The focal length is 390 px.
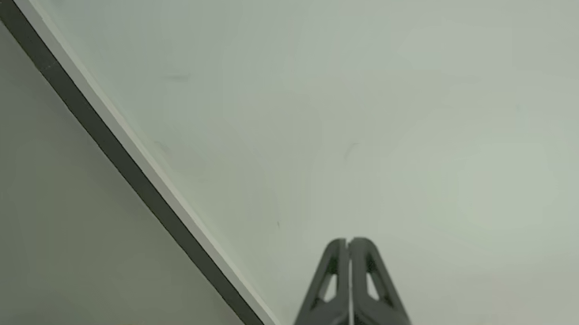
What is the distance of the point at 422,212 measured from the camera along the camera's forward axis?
2.011 feet

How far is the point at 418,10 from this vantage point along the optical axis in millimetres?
508

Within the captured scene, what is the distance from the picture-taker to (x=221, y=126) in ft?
2.101

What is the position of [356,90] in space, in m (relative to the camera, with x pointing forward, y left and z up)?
(0.566, -0.097, 0.102)

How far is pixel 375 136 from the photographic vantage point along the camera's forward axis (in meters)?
0.585

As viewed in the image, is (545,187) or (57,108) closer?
(545,187)

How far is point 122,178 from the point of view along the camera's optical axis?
0.712 meters

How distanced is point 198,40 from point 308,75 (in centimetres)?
16.3

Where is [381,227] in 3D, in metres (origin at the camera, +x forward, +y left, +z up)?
(0.642, -0.158, -0.110)

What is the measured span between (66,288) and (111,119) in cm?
26.9

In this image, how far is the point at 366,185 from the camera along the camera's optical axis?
2.032 ft

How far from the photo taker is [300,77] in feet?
1.899

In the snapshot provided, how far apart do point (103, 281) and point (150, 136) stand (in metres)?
0.240

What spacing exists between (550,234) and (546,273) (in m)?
0.083

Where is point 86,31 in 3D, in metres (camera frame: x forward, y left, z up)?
(0.630, 0.292, 0.188)

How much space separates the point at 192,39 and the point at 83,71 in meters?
0.189

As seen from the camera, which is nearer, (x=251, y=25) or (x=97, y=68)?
(x=251, y=25)

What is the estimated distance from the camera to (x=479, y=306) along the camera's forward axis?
0.658m

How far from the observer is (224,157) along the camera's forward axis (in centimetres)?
66.2

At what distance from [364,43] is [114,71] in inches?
14.99

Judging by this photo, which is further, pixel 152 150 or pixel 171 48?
pixel 152 150
